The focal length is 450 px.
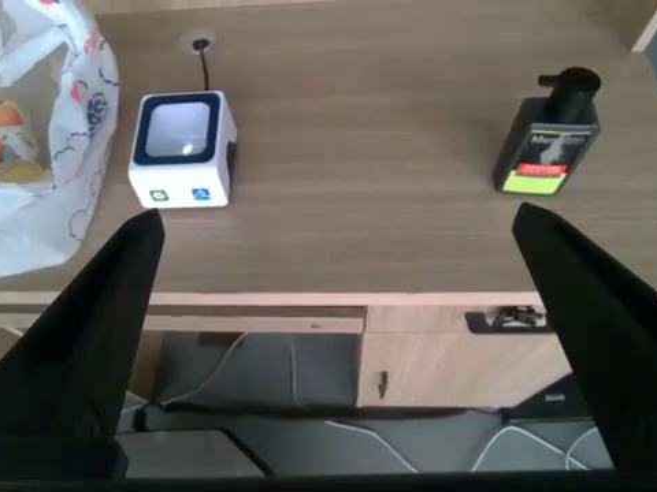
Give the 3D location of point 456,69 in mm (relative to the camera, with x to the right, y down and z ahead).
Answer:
(164, -228, 582)

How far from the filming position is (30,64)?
488 mm

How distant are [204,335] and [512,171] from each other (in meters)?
0.902

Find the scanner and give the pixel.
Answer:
[184,148]

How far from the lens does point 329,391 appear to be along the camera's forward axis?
106.8 centimetres

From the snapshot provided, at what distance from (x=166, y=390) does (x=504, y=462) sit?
0.794 metres

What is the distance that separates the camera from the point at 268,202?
478 mm

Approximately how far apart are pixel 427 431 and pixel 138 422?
0.674 meters

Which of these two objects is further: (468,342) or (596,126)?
(468,342)

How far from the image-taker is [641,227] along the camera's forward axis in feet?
1.505

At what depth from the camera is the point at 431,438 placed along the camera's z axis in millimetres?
1024

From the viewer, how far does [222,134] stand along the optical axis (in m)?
0.458

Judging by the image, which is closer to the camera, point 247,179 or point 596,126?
point 596,126

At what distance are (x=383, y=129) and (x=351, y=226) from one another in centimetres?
14.3

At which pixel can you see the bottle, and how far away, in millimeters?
(548,137), 402 millimeters

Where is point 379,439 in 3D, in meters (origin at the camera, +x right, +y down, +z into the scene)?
(0.116, 0.438, 1.022)

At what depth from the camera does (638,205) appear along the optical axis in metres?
0.472

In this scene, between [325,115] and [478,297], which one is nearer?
[478,297]

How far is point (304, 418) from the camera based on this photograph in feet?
3.408
